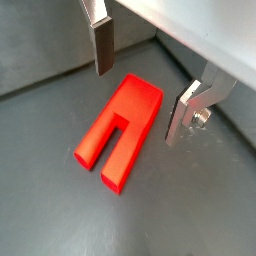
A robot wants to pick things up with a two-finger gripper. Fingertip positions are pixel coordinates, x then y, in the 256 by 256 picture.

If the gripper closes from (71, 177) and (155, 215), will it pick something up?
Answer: No

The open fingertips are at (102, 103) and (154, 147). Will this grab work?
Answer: Yes

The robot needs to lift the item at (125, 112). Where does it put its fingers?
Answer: [[98, 111], [153, 148]]

